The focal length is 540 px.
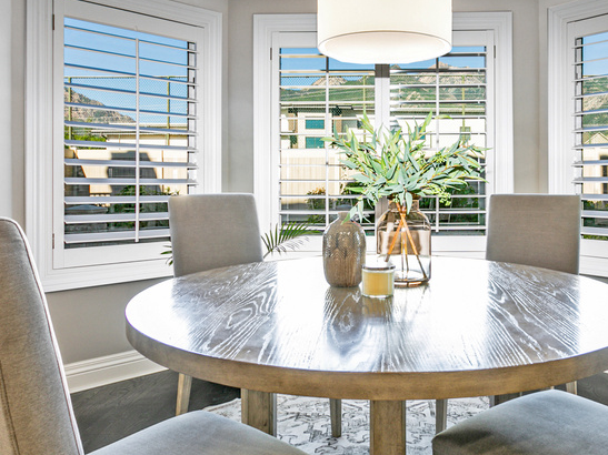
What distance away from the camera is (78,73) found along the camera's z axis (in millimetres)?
3185

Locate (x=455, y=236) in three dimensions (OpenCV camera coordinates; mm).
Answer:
(1003, 62, 3465)

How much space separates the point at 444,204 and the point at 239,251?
1.52 meters

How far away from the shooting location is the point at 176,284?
1826 millimetres

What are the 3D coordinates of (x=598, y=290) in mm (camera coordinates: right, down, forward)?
(902, 193, 1549)

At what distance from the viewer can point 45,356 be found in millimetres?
778

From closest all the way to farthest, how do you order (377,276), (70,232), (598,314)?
(598,314) < (377,276) < (70,232)

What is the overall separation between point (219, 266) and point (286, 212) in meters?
1.21

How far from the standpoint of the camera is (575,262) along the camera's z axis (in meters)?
2.23

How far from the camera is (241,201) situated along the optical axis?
260 centimetres

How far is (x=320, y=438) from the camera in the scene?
2.36m

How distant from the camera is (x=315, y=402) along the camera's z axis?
2816 mm

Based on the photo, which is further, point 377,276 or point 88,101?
point 88,101

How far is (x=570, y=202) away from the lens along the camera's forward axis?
226 cm

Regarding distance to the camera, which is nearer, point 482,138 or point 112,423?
point 112,423

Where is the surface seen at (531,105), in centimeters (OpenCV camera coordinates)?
(149, -79, 334)

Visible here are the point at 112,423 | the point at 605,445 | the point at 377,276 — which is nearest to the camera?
the point at 605,445

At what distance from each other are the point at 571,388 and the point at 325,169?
6.86ft

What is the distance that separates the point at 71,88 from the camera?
3.18 meters

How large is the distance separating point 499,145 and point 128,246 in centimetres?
236

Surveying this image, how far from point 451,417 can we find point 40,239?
231 cm

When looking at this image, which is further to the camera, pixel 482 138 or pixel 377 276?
pixel 482 138

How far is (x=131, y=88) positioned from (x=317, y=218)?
1.34m
